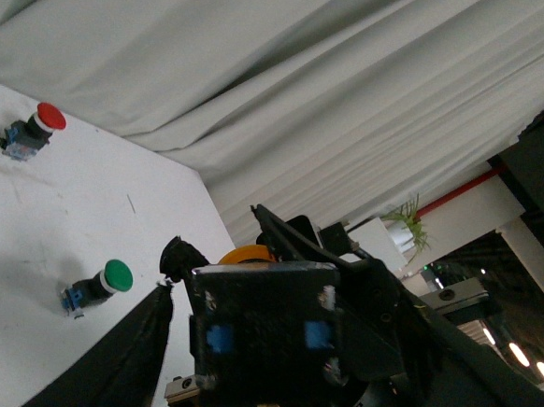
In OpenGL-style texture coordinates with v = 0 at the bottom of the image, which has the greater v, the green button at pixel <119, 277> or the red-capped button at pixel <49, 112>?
the red-capped button

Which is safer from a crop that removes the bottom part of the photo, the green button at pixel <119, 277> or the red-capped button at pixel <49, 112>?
the red-capped button

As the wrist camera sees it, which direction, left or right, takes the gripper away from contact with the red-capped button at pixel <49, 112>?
right

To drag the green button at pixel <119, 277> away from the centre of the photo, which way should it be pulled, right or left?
left

